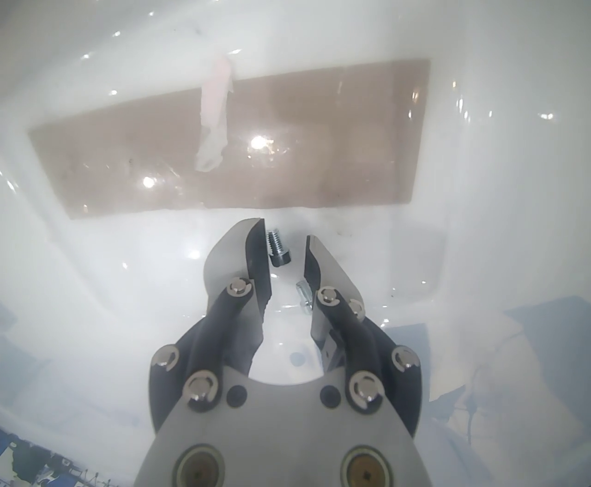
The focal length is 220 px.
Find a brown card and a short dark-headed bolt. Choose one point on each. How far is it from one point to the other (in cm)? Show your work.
Brown card: pixel (240, 142), depth: about 11.3 cm
Short dark-headed bolt: pixel (279, 249), depth: about 12.7 cm
Offset in the image plane: about 5.9 cm
Depth offset = 12.7 - 11.3 = 1.4 cm
Total distance = sqrt(offset in the image plane^2 + depth offset^2) = sqrt(5.9^2 + 1.4^2) = 6.1 cm
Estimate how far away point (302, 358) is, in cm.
18.1
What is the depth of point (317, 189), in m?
0.119
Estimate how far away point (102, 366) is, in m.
0.230
